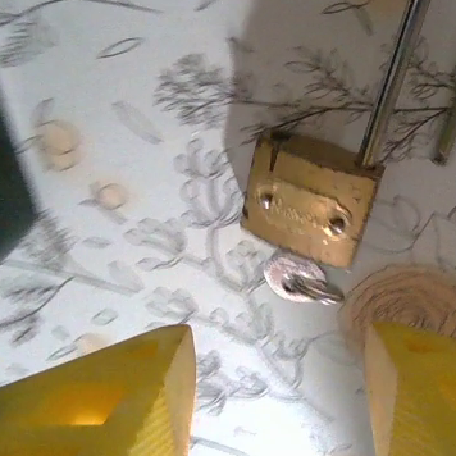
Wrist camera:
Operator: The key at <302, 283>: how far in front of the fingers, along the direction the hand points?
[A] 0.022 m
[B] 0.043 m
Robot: B
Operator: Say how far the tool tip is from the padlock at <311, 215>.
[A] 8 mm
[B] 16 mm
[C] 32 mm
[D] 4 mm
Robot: C
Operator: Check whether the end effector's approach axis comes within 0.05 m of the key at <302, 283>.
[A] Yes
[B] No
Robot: A
